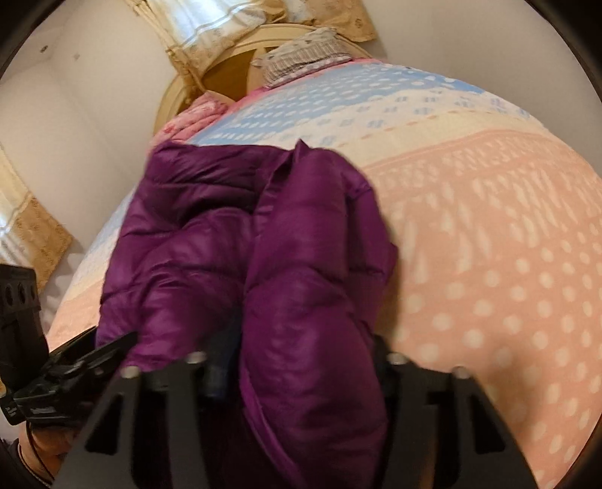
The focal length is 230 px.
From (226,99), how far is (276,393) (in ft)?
6.092

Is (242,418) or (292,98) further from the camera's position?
(292,98)

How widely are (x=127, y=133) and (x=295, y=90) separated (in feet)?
6.025

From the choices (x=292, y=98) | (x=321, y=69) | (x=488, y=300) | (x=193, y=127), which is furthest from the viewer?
(x=193, y=127)

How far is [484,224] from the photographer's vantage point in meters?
0.111

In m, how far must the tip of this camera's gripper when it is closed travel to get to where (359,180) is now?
0.093

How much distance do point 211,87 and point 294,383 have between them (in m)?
1.888

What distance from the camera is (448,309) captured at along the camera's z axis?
95 millimetres

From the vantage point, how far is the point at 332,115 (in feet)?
1.161

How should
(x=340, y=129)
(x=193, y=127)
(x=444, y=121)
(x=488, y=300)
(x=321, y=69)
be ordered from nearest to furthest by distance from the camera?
1. (x=488, y=300)
2. (x=444, y=121)
3. (x=340, y=129)
4. (x=321, y=69)
5. (x=193, y=127)

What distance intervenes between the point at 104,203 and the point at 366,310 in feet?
7.998

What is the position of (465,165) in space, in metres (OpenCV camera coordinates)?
(0.150, -0.080, 0.149)

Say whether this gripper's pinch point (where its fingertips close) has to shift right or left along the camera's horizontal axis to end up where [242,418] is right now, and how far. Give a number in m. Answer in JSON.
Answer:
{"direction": "left", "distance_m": 0.021}

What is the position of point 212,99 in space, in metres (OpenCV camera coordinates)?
(-0.591, -1.127, 1.294)

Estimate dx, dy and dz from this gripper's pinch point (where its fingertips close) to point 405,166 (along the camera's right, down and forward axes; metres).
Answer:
(0.102, -0.121, 0.056)

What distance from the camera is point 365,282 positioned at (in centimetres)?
10.3

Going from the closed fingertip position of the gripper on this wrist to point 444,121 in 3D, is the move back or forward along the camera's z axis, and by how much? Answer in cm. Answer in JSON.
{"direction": "forward", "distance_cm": 7.3}

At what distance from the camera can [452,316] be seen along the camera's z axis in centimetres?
9.1

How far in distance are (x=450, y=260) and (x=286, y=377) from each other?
0.109m

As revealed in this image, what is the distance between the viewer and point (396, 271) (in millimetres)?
124

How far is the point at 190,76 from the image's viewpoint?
116.8 centimetres

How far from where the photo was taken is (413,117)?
0.238 m

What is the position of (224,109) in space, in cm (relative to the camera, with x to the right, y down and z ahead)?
(-46.3, -97.3, 125.1)

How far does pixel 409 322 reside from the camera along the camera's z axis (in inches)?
3.98

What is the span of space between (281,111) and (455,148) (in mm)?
506

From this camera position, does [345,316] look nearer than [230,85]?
Yes

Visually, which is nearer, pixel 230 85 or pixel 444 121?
pixel 444 121
